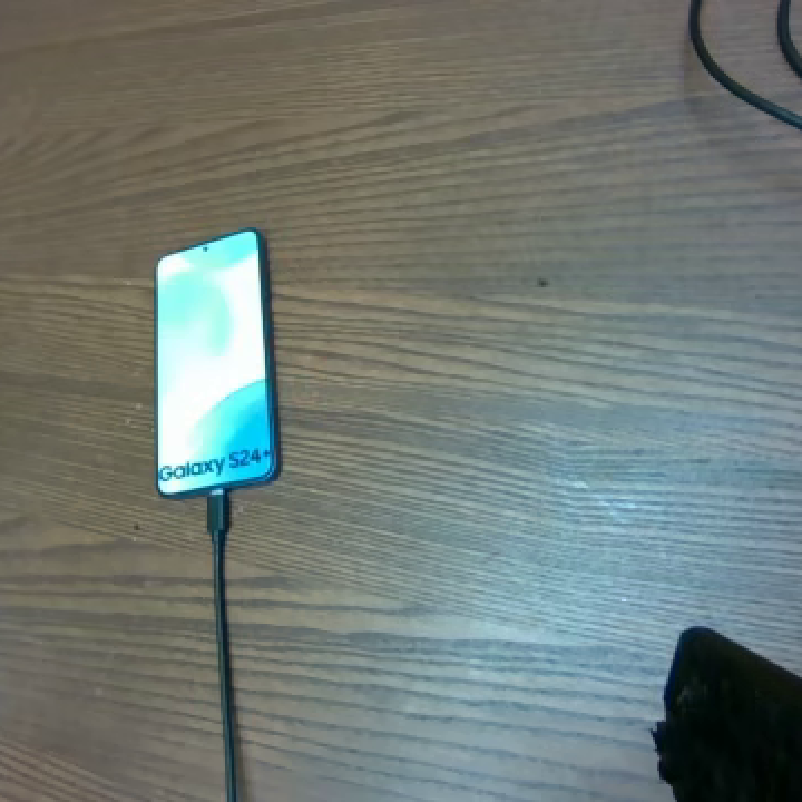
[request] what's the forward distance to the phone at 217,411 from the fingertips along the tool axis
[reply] Approx. 11.8 inches.
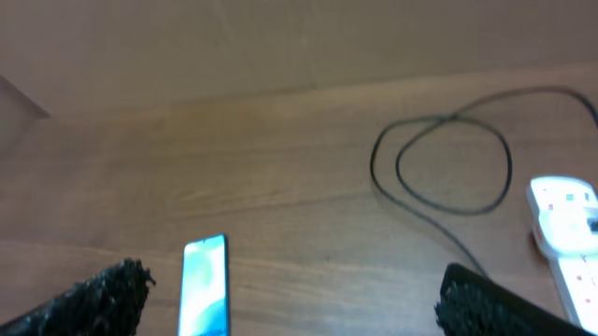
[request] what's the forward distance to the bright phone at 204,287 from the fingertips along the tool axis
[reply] Approx. 10.2 inches.
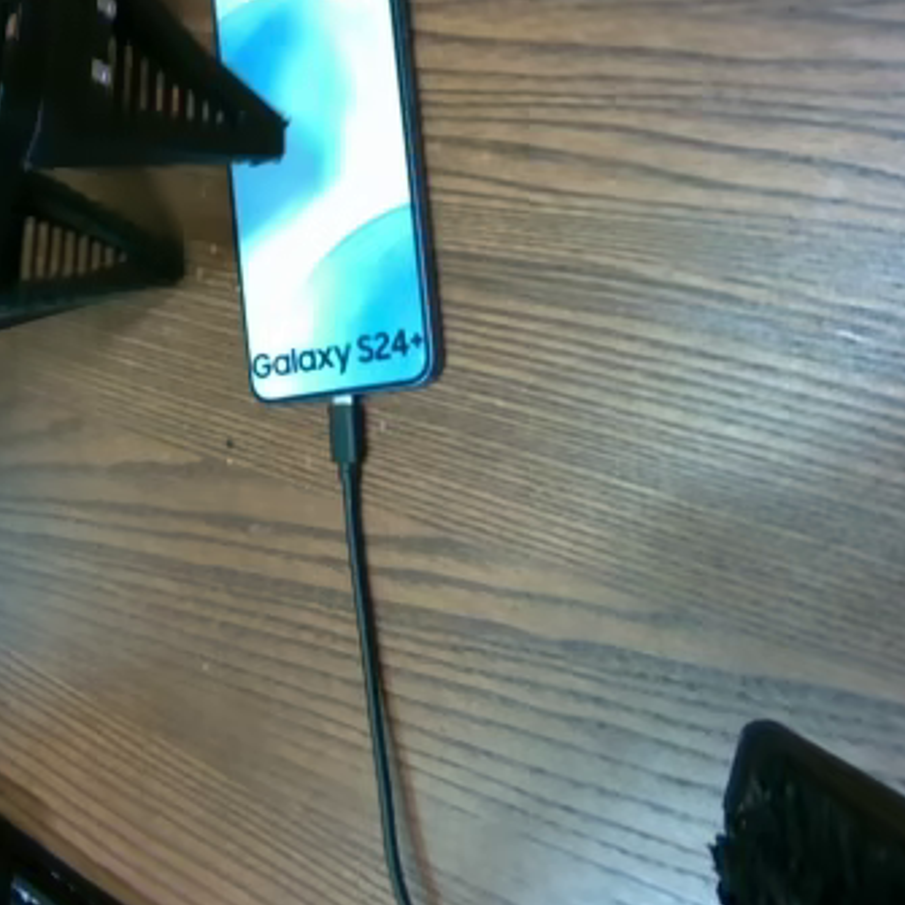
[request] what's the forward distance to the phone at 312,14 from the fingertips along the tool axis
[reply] Approx. 10.0 inches.
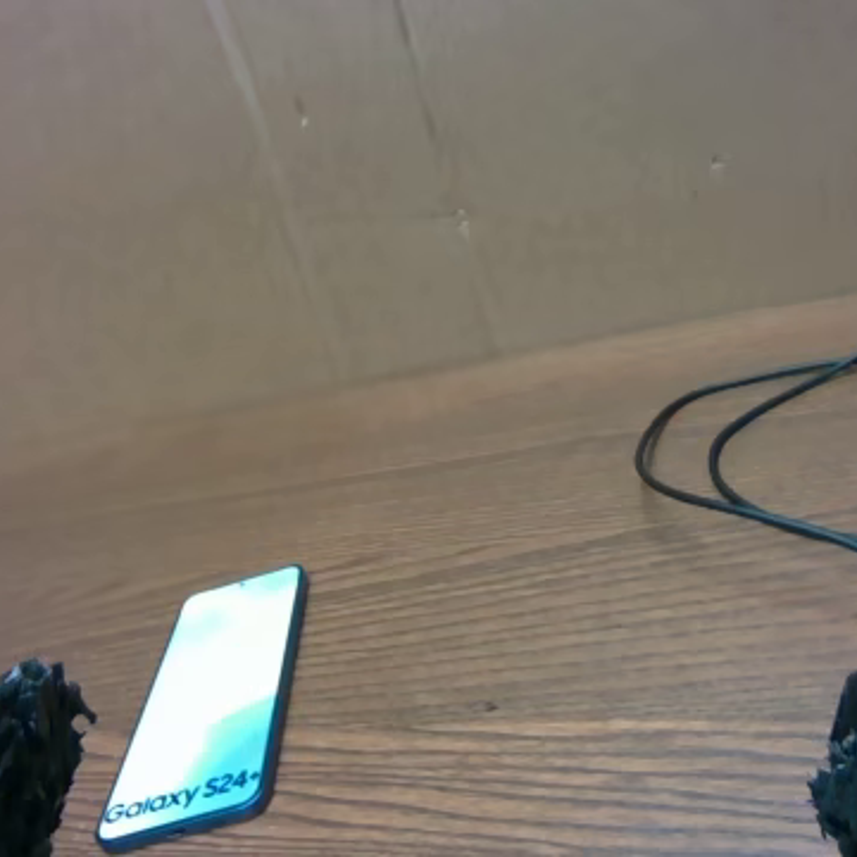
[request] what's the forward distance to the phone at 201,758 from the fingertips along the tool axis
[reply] Approx. 6.8 inches.
